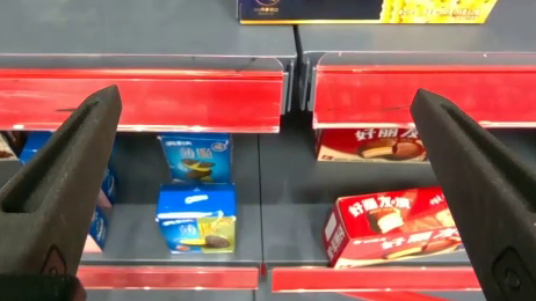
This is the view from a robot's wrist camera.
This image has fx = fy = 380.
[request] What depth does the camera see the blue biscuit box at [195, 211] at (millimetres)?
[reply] I'd say 470 millimetres.
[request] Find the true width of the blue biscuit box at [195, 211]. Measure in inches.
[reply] 3.8 inches or so.
